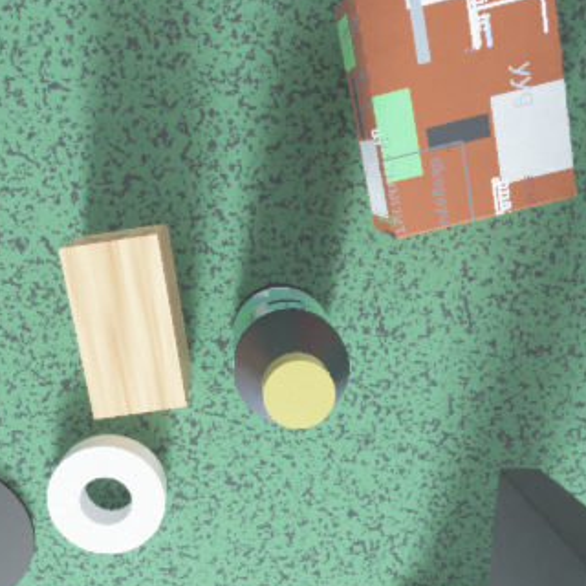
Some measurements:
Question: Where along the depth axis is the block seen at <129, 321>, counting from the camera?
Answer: about 34.4 centimetres

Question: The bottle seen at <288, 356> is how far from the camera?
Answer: about 30.2 centimetres

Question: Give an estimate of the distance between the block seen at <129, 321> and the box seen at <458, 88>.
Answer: about 18.8 centimetres

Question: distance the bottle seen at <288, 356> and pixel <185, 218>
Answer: about 13.0 centimetres

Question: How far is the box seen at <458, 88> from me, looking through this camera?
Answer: about 34.2 centimetres

